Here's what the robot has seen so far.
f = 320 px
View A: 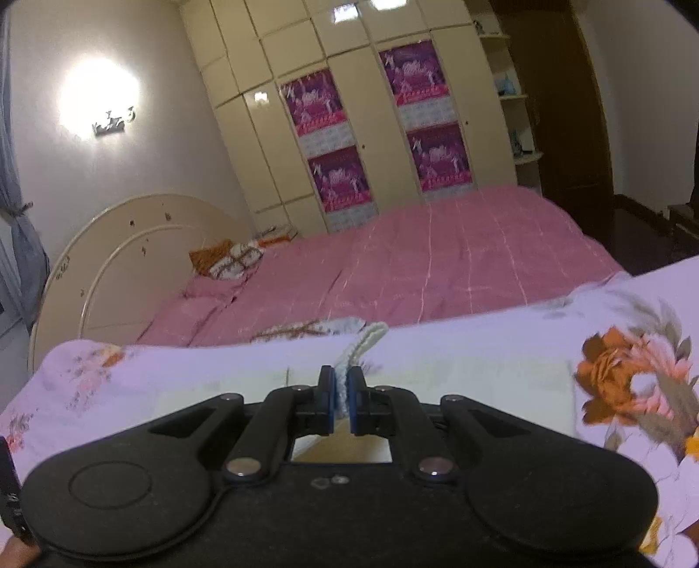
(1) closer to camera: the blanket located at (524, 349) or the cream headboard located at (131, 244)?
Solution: blanket
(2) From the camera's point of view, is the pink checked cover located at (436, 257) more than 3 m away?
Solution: No.
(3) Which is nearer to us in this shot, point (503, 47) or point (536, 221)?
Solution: point (536, 221)
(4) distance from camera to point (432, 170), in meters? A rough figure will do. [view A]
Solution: 2.3
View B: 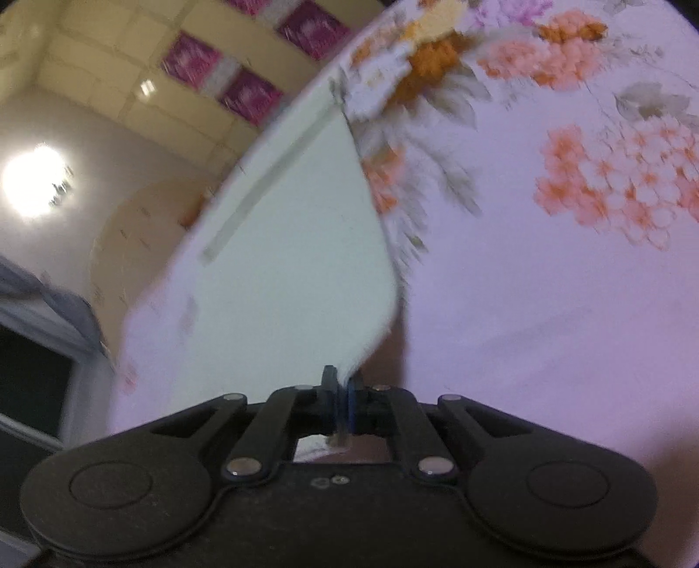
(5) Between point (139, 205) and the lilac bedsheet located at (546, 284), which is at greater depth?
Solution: point (139, 205)
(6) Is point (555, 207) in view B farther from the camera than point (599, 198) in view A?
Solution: No.
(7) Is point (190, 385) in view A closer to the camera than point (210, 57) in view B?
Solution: Yes.
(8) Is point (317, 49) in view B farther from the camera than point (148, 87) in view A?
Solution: Yes.
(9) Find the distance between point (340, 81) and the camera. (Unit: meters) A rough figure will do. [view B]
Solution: 0.4
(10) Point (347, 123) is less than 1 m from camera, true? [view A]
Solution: No.
